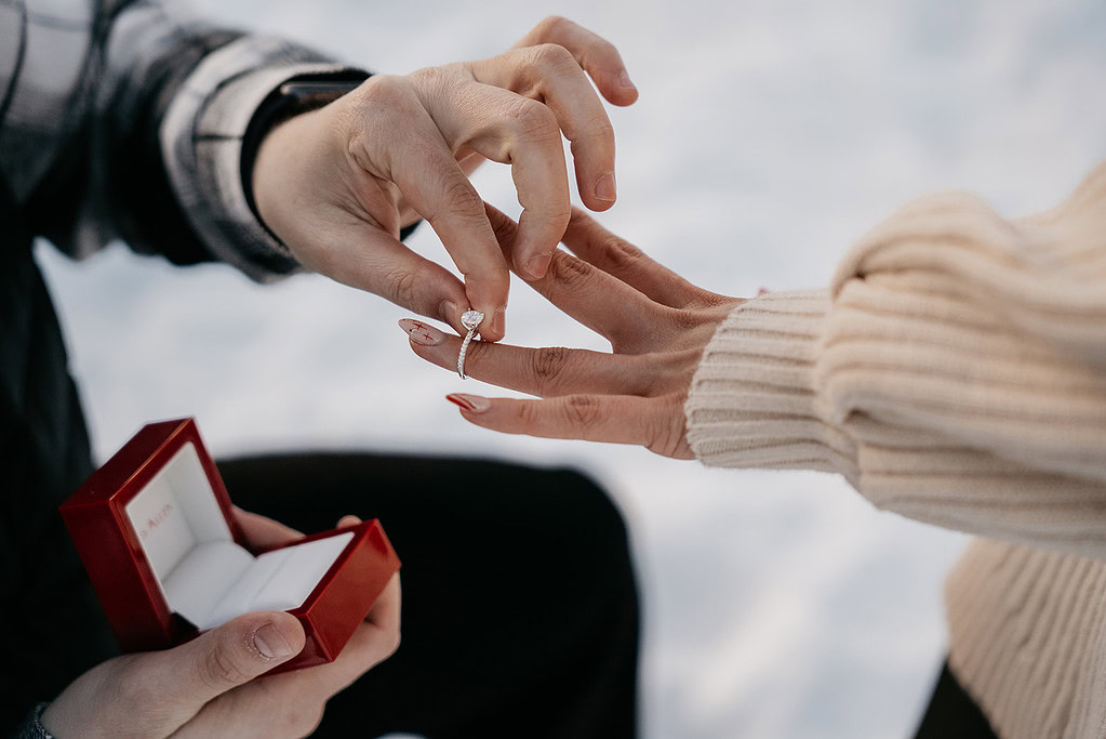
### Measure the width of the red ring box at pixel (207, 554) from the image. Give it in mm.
63

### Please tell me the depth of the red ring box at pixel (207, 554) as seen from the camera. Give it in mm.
469

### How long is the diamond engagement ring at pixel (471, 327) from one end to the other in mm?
23

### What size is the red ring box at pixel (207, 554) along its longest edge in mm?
110

